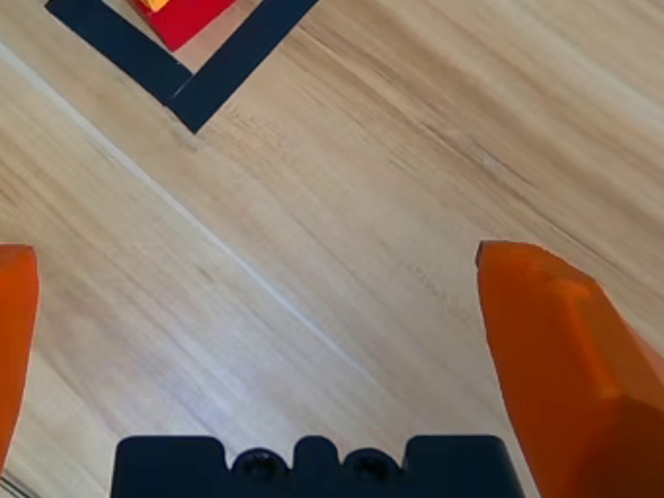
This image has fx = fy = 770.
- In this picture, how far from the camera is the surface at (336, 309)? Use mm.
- 323 millimetres
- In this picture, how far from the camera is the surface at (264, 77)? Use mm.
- 339 millimetres
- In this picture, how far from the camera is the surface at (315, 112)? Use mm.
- 336 millimetres
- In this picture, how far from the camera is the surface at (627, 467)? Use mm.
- 107 millimetres
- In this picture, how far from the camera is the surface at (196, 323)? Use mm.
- 325 millimetres
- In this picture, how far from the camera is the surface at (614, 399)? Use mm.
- 106 millimetres
